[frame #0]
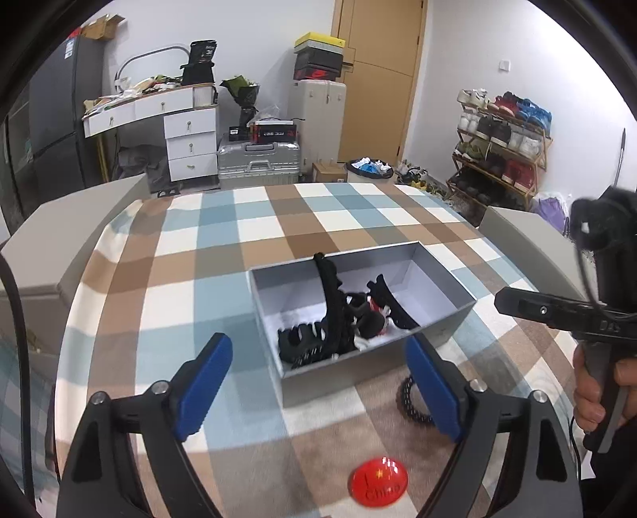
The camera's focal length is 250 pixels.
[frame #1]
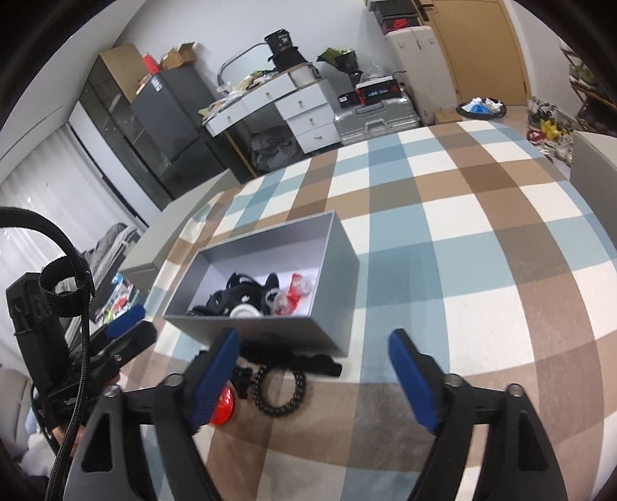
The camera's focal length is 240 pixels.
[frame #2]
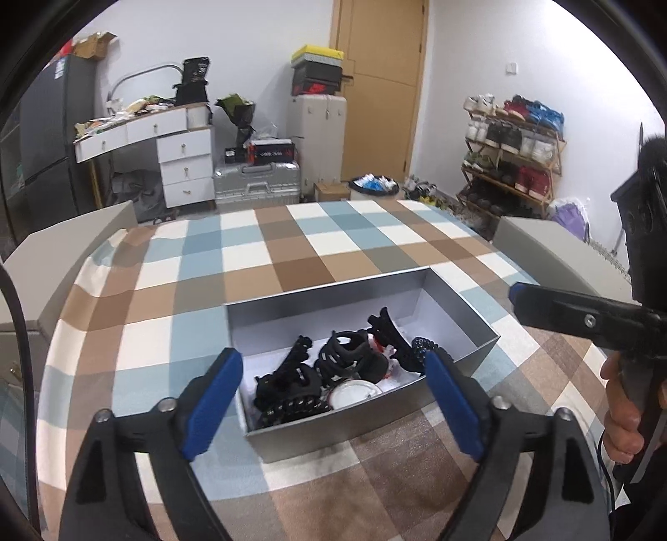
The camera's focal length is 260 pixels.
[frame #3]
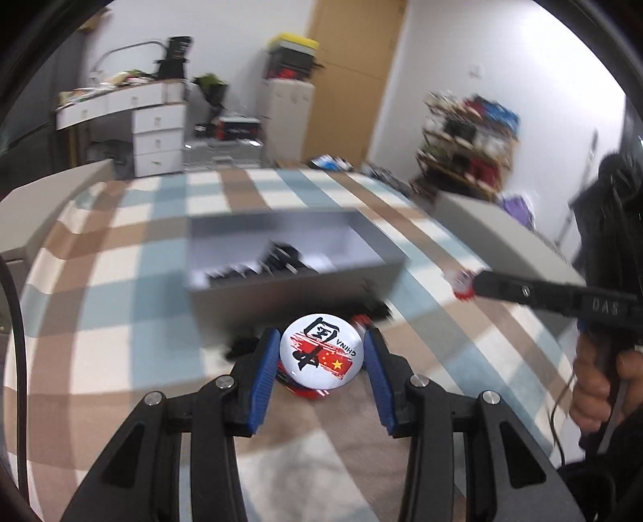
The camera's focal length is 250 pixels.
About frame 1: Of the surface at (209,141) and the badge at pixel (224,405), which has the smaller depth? That's the badge at pixel (224,405).
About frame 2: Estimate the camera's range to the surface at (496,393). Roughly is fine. I'd estimate 191 mm.
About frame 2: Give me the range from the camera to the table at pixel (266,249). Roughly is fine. Looks like 354 mm.
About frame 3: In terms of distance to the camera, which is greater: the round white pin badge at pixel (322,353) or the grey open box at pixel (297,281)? The grey open box sits farther back.
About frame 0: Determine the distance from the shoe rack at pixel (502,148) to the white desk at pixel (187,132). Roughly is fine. Around 1940 mm, point to point.
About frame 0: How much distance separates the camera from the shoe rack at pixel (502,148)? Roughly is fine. Close to 1033 mm.
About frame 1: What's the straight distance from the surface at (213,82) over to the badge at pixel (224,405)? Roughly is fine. ~2521 mm
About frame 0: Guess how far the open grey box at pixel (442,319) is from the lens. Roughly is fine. Depth: 174 mm.
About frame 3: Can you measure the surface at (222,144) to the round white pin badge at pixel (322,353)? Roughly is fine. Around 1415 mm.
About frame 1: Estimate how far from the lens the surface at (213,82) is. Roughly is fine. The depth is 1590 mm.
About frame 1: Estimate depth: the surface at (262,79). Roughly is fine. I'd estimate 1261 mm.
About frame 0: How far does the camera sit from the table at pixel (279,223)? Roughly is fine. About 376 mm from the camera.
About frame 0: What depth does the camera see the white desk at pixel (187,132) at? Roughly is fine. It's about 1184 mm away.
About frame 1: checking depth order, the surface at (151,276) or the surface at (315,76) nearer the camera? I'd say the surface at (151,276).
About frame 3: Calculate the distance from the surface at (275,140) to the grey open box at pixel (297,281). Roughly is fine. Around 1564 mm.
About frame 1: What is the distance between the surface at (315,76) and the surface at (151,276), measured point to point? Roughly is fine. My estimate is 1612 mm.
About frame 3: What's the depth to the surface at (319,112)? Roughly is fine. I'd say 1879 mm.
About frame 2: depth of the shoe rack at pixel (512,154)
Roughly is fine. I'd estimate 1056 mm.
